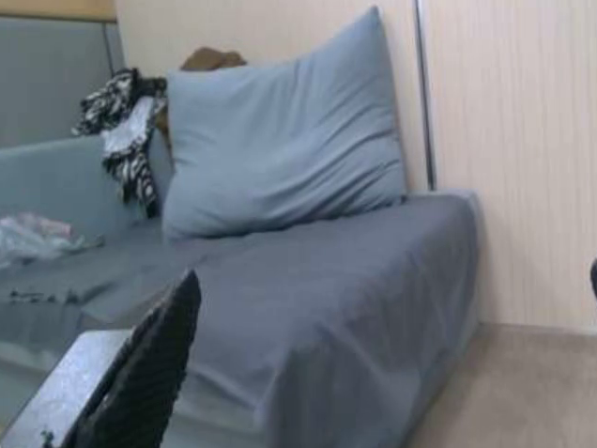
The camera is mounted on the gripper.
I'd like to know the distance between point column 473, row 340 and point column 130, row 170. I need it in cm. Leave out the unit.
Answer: 126.0
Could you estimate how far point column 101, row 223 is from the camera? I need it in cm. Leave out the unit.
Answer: 170.1
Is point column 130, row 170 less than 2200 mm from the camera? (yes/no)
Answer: Yes.
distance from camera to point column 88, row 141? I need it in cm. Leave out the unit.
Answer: 175.3
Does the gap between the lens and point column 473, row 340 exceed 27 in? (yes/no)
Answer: Yes.
